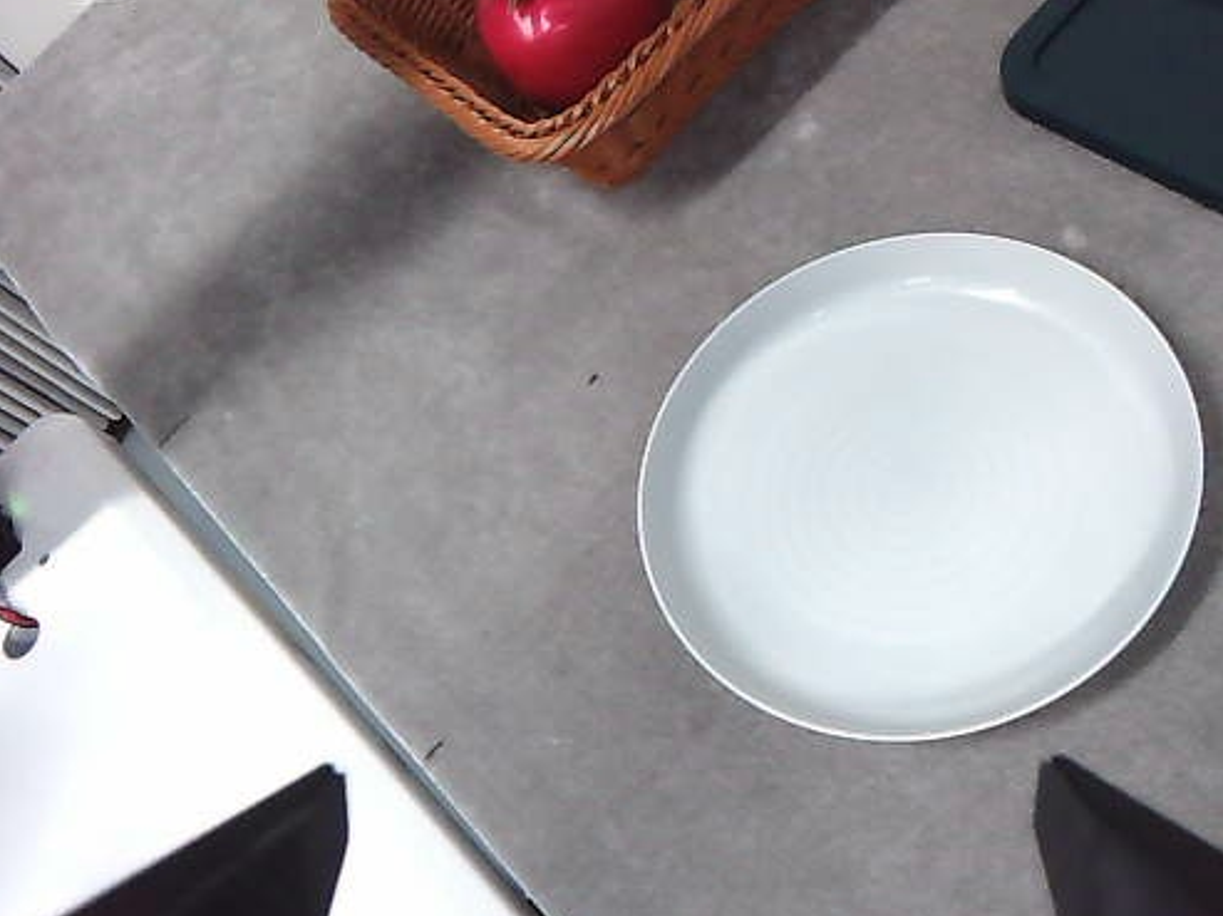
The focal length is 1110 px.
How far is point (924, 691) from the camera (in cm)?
35.4
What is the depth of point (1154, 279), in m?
0.387
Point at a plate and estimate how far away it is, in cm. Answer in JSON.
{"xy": [924, 467], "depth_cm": 38.6}
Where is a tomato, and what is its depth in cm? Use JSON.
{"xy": [559, 33], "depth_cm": 47.1}
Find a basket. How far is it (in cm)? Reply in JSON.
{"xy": [609, 135], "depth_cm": 45.2}
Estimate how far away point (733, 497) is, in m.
0.406
